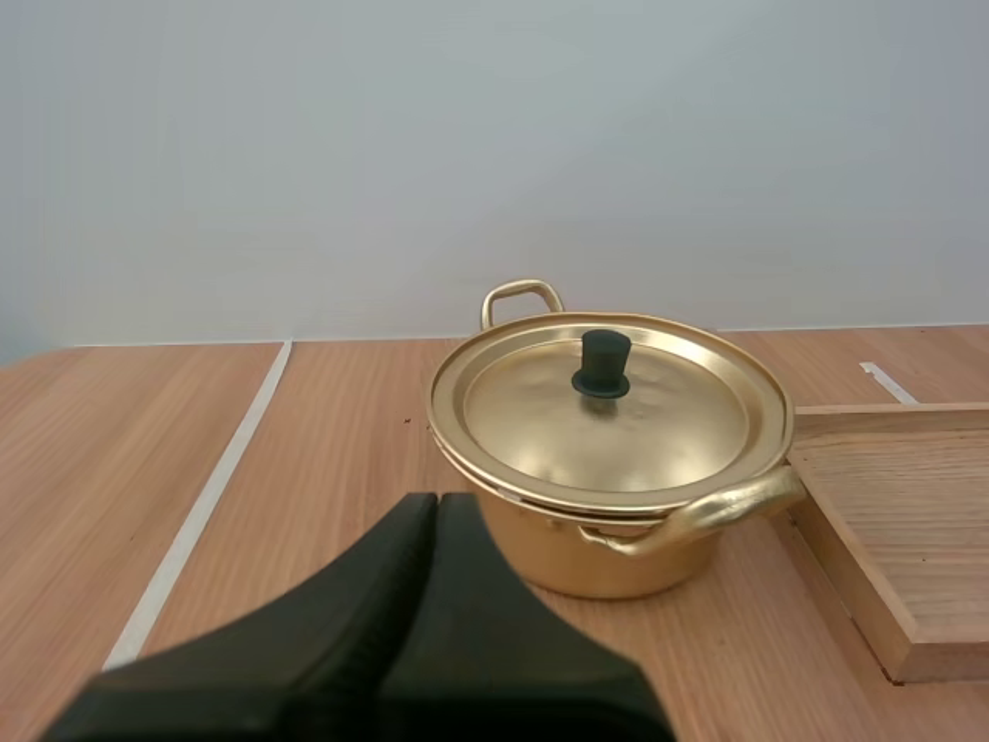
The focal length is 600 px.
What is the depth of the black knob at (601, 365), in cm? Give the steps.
Real size ≈ 3.2 cm
Opposite edges: (599, 399), (604, 330)
Apparent size = √((604 - 599)² + (399 - 330)²) = 69 px
Distance = focal length · real size / apparent size = 600 · 3.2 / 69 = 27.8 cm
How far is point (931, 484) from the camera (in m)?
0.324
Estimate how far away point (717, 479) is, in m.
0.229
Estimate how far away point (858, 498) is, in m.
0.315
